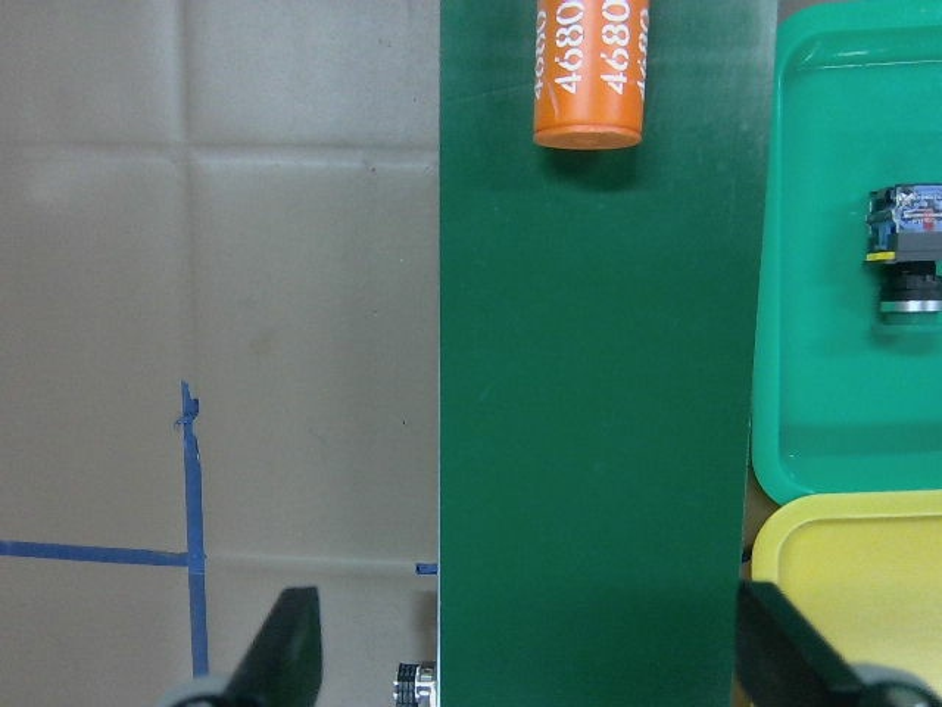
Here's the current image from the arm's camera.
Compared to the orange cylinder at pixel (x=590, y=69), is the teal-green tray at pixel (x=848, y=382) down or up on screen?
down
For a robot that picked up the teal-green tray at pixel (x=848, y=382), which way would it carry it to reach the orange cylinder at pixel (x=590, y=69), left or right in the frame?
left
